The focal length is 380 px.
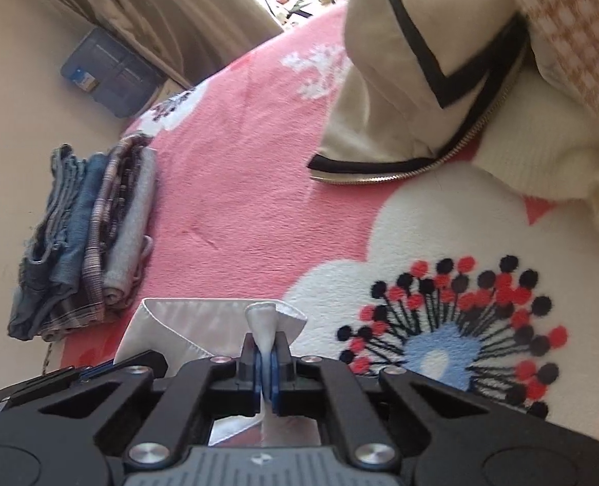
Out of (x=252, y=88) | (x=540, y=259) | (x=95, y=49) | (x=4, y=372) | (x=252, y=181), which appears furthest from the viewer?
(x=95, y=49)

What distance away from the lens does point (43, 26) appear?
114.8 cm

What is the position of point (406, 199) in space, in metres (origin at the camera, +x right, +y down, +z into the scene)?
(0.070, -0.028, 0.246)

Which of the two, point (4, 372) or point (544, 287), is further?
point (4, 372)

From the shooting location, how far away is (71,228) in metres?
0.364

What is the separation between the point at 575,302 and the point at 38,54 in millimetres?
1718

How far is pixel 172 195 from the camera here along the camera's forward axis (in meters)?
0.452

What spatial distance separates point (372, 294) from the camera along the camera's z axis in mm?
225

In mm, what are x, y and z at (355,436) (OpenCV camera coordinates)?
(11, 34, 62)

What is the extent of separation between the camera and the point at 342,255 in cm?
25.5

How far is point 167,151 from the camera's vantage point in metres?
0.522

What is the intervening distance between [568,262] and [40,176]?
147.5 centimetres

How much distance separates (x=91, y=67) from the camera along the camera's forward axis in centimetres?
122.4

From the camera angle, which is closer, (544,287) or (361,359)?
(544,287)

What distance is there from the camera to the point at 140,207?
0.423 metres

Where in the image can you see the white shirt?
(204,325)

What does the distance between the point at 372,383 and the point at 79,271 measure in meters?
0.366

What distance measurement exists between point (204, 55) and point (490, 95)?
1515 millimetres
